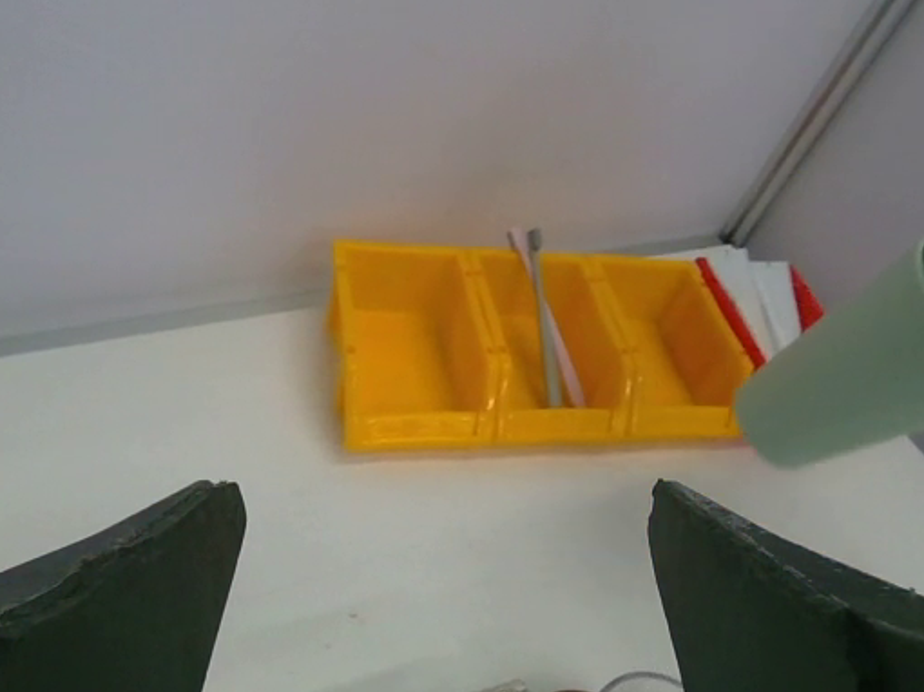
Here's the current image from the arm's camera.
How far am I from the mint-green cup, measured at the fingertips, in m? 0.283 m
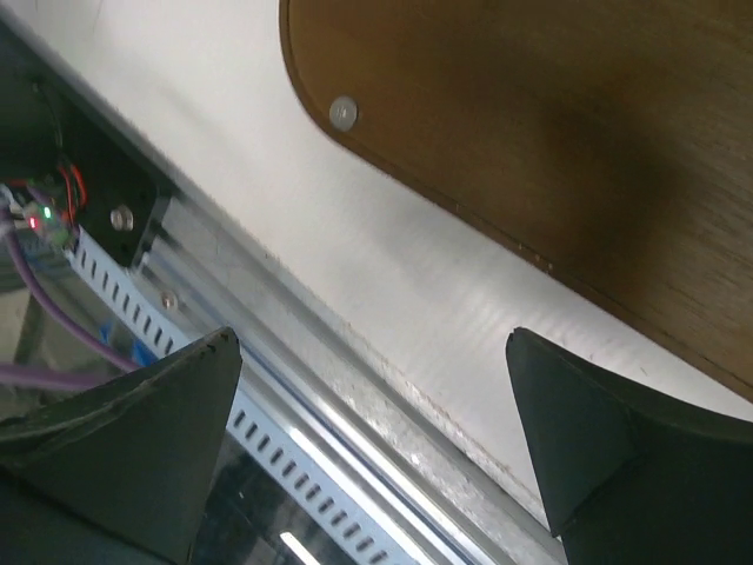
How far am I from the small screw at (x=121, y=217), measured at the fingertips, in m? 0.203 m
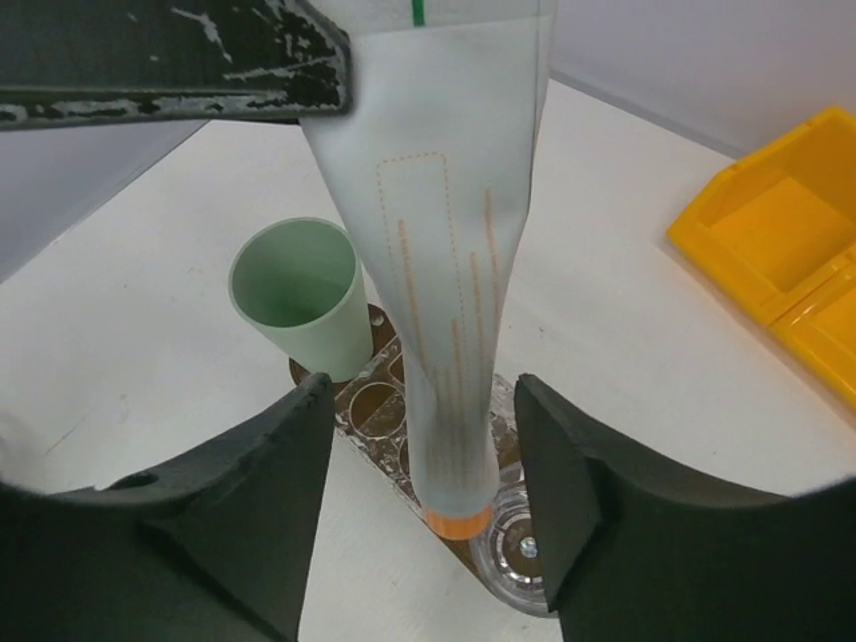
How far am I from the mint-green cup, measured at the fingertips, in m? 0.274 m
